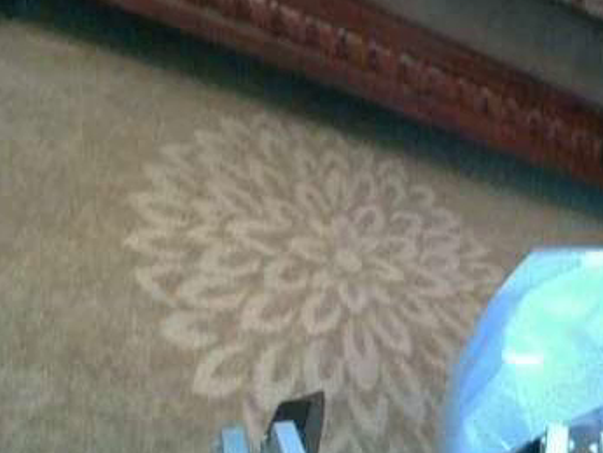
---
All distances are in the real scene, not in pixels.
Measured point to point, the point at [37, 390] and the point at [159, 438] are 8.4 cm apart.
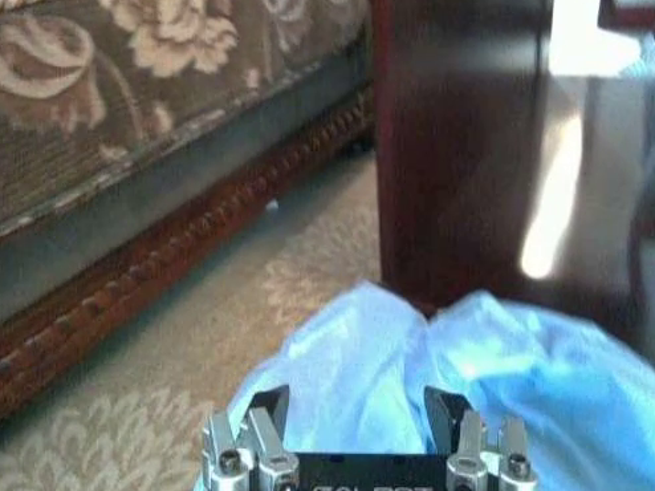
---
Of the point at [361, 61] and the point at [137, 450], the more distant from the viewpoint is the point at [361, 61].
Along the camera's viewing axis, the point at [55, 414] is 66.4 cm out.
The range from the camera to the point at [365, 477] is 13.2 cm.
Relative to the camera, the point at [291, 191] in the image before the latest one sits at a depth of 66.1 cm.
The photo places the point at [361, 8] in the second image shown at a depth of 101.9 cm.
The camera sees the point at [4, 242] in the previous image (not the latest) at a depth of 49.1 cm.
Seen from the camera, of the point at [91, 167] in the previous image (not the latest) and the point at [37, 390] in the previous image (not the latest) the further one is the point at [91, 167] in the previous image (not the latest).
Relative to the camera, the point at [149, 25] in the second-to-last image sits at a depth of 80.3 cm.
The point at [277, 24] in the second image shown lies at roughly 78.5 cm from the camera.
